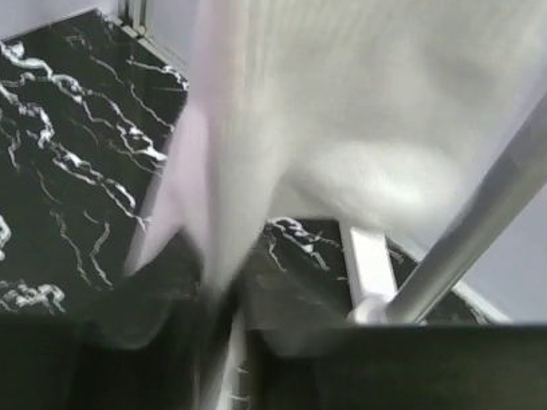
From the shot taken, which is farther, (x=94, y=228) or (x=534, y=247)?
(x=534, y=247)

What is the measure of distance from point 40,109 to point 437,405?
50.4cm

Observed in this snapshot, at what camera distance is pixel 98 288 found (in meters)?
0.382

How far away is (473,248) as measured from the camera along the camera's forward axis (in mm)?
295

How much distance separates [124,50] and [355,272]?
34.2 centimetres

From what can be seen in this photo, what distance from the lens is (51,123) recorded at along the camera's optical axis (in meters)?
0.464

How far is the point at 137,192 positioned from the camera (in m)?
0.442

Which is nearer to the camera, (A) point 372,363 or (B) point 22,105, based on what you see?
(A) point 372,363

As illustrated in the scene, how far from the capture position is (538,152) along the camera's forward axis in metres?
0.238

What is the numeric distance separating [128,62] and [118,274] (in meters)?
0.257

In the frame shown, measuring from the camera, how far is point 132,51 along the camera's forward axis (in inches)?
21.82

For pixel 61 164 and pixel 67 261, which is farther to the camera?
pixel 61 164

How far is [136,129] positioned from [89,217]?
0.111m

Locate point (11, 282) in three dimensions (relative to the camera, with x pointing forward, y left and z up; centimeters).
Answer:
(36.7, 19.0, -5.6)

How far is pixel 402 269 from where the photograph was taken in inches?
18.34

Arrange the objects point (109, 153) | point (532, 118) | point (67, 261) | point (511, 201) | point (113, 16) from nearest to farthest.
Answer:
1. point (532, 118)
2. point (511, 201)
3. point (67, 261)
4. point (109, 153)
5. point (113, 16)

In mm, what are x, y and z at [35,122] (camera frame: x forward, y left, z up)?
(460, 220, 76)

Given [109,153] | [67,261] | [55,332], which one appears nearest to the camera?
[55,332]

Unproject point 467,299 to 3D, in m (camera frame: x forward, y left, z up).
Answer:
(0.465, -0.163, -0.079)

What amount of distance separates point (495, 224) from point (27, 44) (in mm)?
477

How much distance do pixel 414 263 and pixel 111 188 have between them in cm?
27.1

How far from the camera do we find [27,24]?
0.528m

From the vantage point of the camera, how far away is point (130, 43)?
562 mm
